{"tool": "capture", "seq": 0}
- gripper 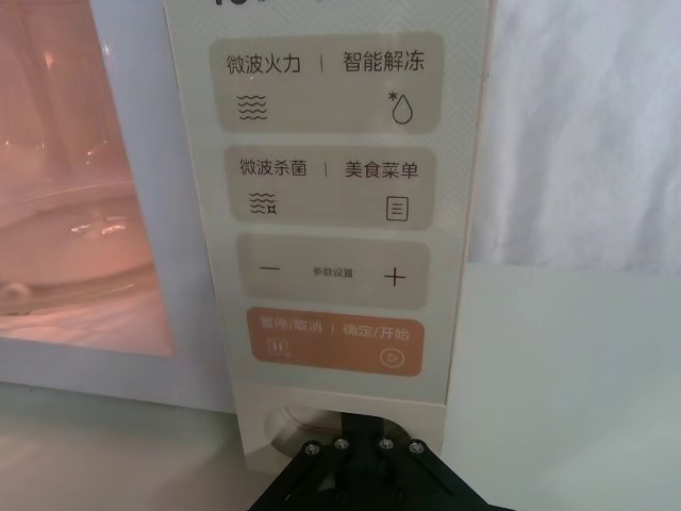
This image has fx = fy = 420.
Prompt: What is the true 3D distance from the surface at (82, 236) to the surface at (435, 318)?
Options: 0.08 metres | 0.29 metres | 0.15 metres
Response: 0.29 metres

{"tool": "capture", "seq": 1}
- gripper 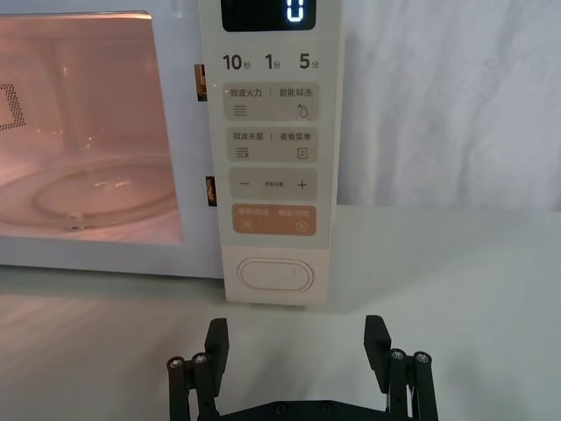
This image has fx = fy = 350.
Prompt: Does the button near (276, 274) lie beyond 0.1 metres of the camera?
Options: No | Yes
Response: Yes

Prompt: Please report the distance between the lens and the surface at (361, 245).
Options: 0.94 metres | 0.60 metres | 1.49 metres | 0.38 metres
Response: 0.38 metres

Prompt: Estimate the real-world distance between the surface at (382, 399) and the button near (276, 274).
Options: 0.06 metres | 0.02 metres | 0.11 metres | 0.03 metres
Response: 0.11 metres

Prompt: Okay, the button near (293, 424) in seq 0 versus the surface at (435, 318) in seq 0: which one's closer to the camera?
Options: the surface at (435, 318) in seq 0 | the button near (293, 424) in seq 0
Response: the surface at (435, 318) in seq 0

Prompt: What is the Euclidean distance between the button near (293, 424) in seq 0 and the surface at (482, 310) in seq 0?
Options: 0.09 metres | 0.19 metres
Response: 0.19 metres

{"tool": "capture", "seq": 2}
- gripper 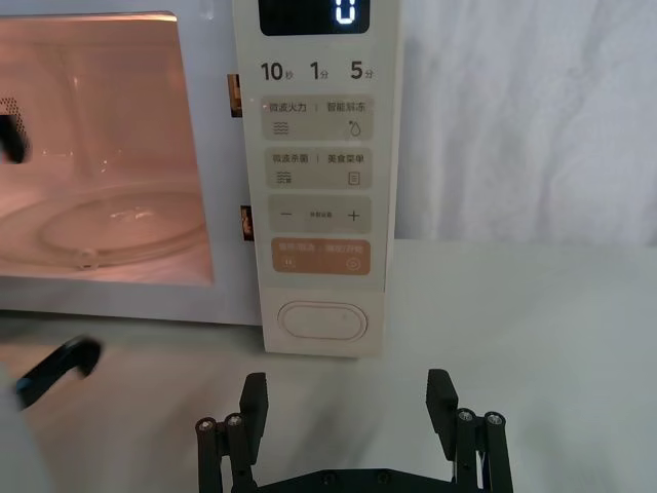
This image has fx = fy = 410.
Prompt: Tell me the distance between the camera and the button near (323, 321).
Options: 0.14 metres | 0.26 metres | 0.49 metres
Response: 0.26 metres

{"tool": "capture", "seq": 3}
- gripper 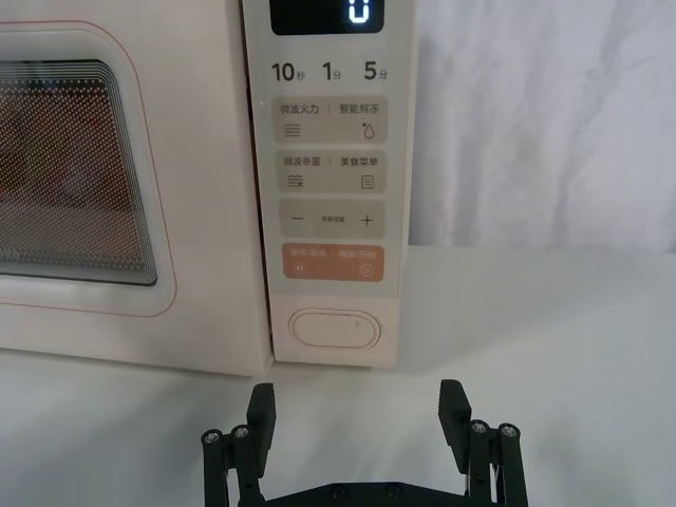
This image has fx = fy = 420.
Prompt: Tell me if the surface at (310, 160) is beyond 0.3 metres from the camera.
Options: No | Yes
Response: No

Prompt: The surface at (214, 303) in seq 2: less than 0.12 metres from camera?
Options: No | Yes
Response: No

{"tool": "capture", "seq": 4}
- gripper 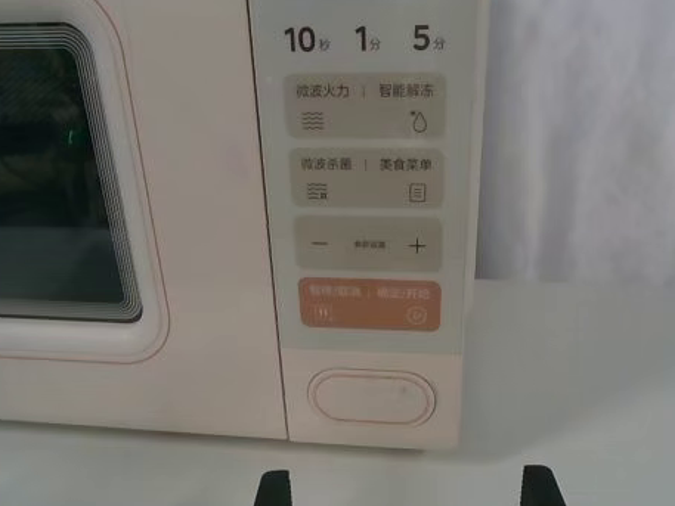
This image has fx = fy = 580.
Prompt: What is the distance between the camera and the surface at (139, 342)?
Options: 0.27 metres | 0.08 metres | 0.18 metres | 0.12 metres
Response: 0.27 metres

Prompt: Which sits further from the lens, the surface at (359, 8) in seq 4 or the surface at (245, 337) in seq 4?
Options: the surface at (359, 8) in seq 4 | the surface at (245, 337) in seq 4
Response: the surface at (245, 337) in seq 4

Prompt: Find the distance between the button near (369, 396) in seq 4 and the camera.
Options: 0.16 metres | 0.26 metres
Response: 0.26 metres

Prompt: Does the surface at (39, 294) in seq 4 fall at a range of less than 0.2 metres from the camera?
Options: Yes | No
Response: No

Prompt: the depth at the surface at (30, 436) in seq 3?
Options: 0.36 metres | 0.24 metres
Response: 0.24 metres

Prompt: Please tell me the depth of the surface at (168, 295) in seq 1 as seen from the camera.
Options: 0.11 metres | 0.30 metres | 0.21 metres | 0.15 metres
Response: 0.30 metres

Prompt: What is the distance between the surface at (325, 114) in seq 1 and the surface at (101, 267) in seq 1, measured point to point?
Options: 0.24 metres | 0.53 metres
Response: 0.24 metres

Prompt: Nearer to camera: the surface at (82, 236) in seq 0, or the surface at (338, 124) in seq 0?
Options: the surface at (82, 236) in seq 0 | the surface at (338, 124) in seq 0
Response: the surface at (338, 124) in seq 0

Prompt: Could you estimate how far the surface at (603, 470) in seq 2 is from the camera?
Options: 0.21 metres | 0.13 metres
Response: 0.21 metres

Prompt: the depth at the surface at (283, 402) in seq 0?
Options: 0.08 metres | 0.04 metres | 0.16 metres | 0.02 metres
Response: 0.16 metres

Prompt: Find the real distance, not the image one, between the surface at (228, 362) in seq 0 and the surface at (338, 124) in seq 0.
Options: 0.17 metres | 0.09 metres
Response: 0.09 metres

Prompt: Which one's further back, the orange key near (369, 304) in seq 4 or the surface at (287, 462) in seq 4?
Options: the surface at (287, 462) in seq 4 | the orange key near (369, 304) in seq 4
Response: the surface at (287, 462) in seq 4

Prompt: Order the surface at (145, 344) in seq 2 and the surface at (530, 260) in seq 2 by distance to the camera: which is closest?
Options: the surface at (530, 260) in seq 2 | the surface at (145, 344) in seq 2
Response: the surface at (145, 344) in seq 2

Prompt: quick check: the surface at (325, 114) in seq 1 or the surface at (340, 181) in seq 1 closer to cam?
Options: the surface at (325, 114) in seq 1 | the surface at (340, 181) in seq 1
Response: the surface at (325, 114) in seq 1

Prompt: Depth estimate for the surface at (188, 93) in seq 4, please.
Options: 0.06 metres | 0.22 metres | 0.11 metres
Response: 0.22 metres

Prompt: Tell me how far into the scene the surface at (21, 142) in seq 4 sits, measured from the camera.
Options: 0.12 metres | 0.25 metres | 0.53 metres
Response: 0.25 metres

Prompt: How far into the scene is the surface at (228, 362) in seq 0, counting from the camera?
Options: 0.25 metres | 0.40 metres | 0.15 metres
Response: 0.15 metres

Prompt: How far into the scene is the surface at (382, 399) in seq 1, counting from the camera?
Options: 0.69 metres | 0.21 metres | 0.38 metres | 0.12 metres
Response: 0.21 metres

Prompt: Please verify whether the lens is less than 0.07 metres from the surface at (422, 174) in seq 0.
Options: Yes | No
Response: No

